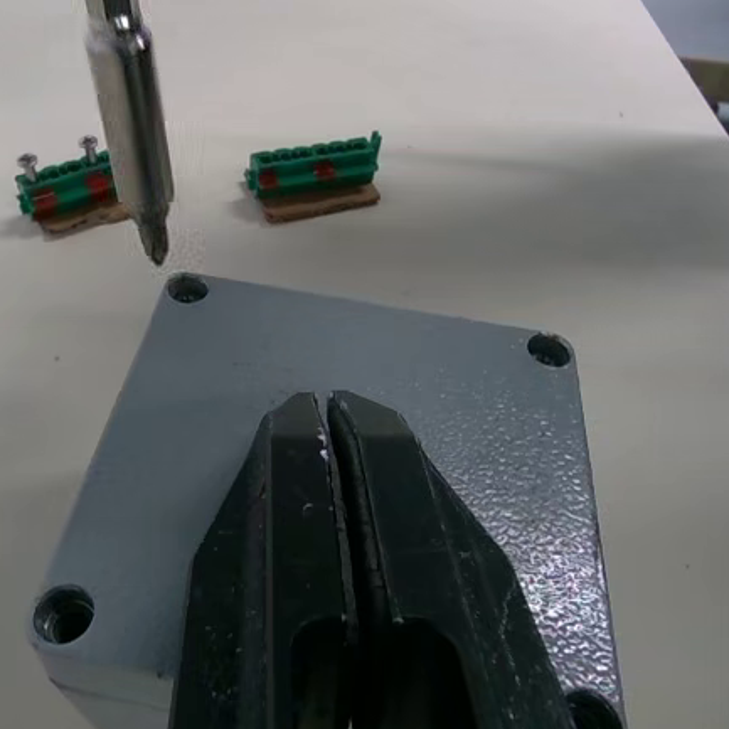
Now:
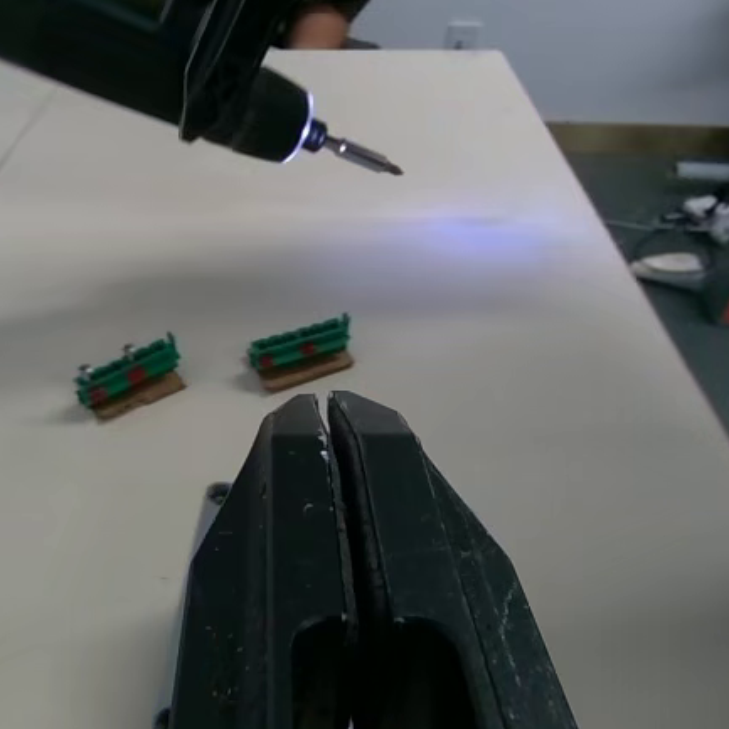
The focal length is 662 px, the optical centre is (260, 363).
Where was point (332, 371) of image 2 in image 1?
[353, 205]
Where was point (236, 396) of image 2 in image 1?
[229, 224]
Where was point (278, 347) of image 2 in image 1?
[286, 164]
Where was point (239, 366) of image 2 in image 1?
[235, 190]
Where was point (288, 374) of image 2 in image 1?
[297, 203]
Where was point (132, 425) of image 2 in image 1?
[88, 244]
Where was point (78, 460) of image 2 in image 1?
[12, 279]
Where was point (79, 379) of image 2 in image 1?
[23, 178]
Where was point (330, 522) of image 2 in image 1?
on the gripper
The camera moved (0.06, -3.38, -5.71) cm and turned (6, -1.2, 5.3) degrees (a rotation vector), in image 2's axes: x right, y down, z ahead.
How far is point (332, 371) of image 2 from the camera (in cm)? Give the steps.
Match in image 1: (353, 205)
Lens distortion: small
Without the rotation = (353, 205) rotated by (-6, 1.2, -5.3) degrees = (354, 268)
Shift in y = 268 - 371 = -103 px
Pixels from centre = 268 - 363 = -95 px
Depth = (focal length * move down - pixels from centre * move ahead) / shift = (662 * (-3.38) - (-95) * (-5.71)) / (-103) = (-2237.56 - 542.45) / (-103) = -2780.01 / (-103) = 27.0 cm
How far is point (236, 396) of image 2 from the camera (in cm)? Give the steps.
Match in image 1: (229, 224)
Lens distortion: small
Without the rotation = (229, 224) rotated by (-6, 1.2, -5.3) degrees = (234, 298)
Shift in y = 298 - 396 = -98 px
Pixels from centre = 298 - 363 = -65 px
Depth = (focal length * move down - pixels from centre * move ahead) / shift = (662 * (-3.38) - (-65) * (-5.71)) / (-98) = (-2237.56 - 371.15) / (-98) = -2608.71 / (-98) = 26.6 cm
